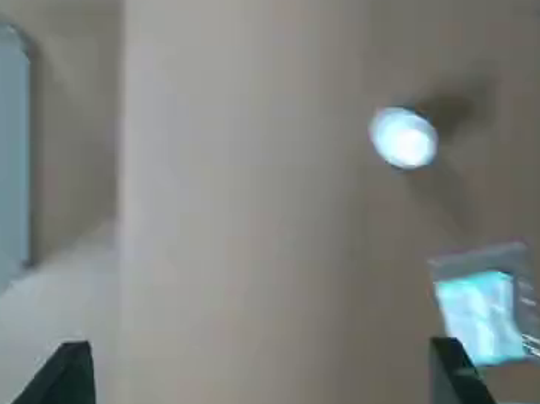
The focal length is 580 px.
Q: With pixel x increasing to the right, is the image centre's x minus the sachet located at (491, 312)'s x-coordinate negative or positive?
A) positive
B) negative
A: B
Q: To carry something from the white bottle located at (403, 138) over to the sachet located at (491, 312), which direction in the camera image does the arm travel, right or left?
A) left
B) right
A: B
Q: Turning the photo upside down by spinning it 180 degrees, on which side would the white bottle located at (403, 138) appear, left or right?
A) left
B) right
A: A
